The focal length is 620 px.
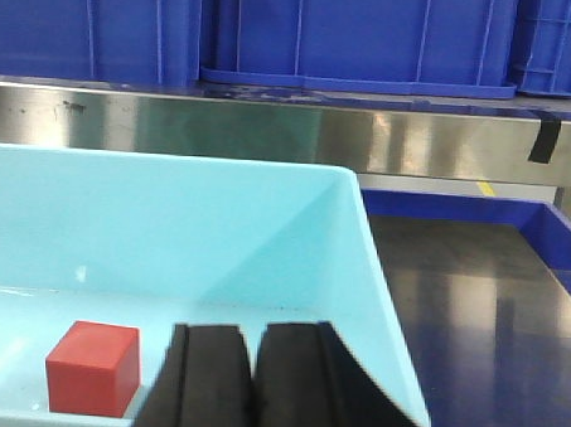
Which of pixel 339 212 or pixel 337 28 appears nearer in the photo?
pixel 339 212

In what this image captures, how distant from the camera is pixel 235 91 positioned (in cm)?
58.9

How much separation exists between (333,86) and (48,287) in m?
0.389

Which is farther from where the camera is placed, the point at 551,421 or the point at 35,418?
the point at 551,421

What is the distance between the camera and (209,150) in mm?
548

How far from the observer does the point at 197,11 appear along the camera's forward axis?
573 millimetres

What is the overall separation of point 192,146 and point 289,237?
0.185 m

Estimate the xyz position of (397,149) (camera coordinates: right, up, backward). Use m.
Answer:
(0.096, 0.056, -0.543)

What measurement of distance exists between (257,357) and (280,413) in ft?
0.056

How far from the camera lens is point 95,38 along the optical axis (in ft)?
1.858

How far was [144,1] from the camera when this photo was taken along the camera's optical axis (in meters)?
0.558

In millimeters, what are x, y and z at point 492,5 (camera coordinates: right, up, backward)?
(217, 220, -671)

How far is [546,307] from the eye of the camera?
1.500ft

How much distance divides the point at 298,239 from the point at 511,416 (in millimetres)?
154

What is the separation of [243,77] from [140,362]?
0.404 metres

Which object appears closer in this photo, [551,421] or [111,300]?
[551,421]

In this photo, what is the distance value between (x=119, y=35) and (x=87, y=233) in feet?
0.802

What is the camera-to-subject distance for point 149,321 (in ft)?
1.272

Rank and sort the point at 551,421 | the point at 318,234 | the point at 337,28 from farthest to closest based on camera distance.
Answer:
the point at 337,28 → the point at 318,234 → the point at 551,421

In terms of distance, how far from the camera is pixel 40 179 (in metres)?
0.388

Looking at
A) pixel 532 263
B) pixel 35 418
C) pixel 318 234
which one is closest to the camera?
pixel 35 418

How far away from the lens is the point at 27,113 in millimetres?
541

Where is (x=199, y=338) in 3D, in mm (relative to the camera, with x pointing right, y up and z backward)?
(-14, -21, -105)
